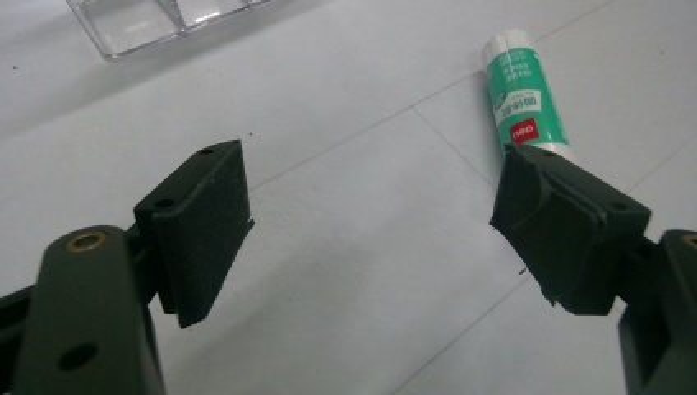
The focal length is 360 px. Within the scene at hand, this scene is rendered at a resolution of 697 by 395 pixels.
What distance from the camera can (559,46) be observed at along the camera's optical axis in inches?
7.99

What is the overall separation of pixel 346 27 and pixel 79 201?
0.158 meters

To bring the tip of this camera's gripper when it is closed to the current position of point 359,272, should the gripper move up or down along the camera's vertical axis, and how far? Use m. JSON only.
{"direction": "down", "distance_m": 0.032}

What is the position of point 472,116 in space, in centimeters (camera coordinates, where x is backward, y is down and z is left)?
(-17.4, -4.0, -6.1)

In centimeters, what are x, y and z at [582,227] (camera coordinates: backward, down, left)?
(-7.4, 0.6, -4.9)

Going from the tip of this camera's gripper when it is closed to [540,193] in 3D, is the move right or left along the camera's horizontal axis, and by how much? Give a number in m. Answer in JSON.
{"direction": "right", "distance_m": 0.041}

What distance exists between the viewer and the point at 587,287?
7.6 cm

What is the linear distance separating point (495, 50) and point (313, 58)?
9.2cm

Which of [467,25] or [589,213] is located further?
[467,25]

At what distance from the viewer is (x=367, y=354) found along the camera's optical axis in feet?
0.389

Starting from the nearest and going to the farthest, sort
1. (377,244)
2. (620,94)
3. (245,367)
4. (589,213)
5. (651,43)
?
(589,213)
(245,367)
(377,244)
(620,94)
(651,43)

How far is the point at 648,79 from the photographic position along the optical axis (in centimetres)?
19.3

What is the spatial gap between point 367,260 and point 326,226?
2.1cm

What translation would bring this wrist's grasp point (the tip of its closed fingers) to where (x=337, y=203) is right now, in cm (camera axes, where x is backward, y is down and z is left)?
(-3.9, 0.7, 0.9)

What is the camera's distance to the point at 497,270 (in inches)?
5.33

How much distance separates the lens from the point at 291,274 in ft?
0.431

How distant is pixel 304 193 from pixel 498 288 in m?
0.084

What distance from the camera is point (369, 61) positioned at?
19.0 cm

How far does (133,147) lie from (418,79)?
139mm

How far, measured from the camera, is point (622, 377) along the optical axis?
0.119 m

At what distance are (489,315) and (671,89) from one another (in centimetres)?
17.0

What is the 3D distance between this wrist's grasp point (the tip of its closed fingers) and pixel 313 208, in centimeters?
4.3

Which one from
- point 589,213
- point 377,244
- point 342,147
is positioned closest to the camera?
point 589,213

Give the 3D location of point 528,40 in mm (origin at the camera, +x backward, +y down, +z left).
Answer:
(-171, -76, -87)

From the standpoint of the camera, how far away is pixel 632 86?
189 millimetres

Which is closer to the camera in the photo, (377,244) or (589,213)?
(589,213)

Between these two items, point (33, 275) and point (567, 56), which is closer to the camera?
point (33, 275)
